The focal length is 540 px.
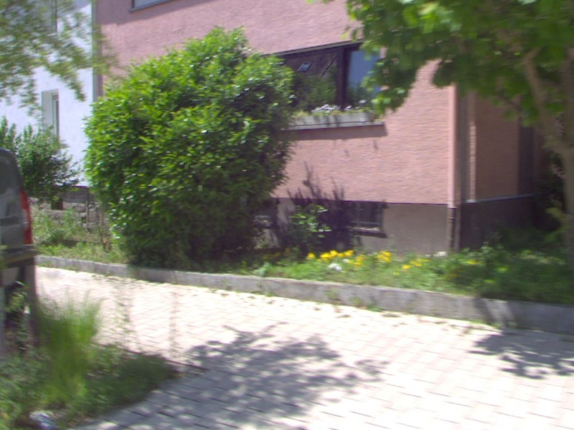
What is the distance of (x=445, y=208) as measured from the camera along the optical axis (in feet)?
25.4

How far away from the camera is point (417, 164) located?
8.04m

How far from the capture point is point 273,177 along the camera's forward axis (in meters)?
7.84

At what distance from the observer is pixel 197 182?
7.34 m

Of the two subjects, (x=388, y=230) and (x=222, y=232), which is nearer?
(x=222, y=232)

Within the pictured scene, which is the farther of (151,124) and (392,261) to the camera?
(151,124)

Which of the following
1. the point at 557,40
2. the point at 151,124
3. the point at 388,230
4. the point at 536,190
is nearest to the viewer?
the point at 557,40

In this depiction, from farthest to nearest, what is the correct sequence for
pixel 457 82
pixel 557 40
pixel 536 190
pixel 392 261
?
pixel 536 190 > pixel 392 261 > pixel 457 82 > pixel 557 40

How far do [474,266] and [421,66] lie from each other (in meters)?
2.39

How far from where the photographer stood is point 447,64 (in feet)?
17.5

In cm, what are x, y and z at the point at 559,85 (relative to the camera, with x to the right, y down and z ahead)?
(267, -122, 508)

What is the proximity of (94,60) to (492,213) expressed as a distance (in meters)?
6.06

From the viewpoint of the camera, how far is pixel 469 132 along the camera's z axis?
7497 mm

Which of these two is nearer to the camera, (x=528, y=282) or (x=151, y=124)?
(x=528, y=282)

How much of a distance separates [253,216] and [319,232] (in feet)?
4.03

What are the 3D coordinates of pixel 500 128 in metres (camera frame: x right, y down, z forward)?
(3.35, -1.31, 8.23)

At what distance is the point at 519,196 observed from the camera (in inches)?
363

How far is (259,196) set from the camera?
7555 mm

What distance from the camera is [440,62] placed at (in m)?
5.17

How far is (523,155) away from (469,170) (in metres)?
2.40

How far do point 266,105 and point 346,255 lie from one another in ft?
7.79

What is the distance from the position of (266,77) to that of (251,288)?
3021 millimetres

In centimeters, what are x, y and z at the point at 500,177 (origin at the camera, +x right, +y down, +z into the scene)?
(339, -57, 834)
